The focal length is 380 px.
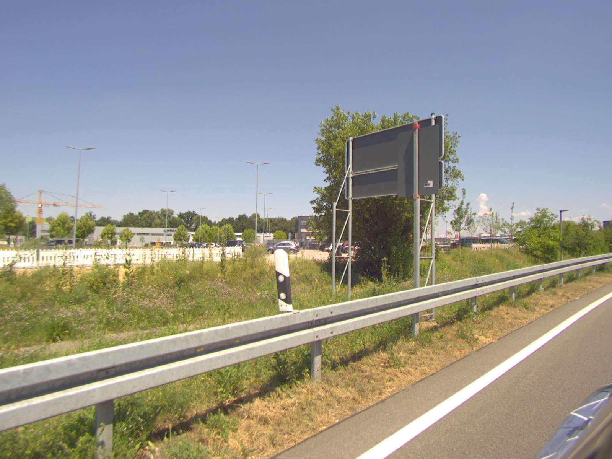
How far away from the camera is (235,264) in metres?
14.6

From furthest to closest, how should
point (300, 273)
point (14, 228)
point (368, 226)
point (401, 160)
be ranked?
point (14, 228) > point (368, 226) > point (300, 273) > point (401, 160)

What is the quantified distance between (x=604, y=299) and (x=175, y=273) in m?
11.6

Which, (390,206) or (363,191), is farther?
(390,206)

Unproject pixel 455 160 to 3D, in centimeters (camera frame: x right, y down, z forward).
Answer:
(670, -299, 1756)

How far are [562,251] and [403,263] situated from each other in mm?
27727

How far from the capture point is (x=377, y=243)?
17.8 m

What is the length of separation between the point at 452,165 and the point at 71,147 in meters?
33.7

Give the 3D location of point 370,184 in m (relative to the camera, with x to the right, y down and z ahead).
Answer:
(1.34, -0.91, 8.05)

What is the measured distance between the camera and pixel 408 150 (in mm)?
5505

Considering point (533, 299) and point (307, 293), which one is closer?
point (533, 299)

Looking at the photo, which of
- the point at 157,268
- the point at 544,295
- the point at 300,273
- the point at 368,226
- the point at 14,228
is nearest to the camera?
the point at 544,295

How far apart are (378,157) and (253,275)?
8401 mm

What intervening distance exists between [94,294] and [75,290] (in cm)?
61

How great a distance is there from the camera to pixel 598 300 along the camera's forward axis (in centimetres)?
886

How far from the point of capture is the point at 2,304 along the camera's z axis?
8881 mm

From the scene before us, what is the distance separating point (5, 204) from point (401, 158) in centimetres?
7530

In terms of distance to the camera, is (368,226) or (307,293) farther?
(368,226)

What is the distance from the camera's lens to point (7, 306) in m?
8.76

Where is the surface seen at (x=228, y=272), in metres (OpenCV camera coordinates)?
(-2.95, 1.58, 14.36)

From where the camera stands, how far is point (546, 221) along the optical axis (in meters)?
34.5

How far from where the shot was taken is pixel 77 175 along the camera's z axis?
34.5 metres

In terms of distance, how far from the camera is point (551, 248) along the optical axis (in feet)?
110
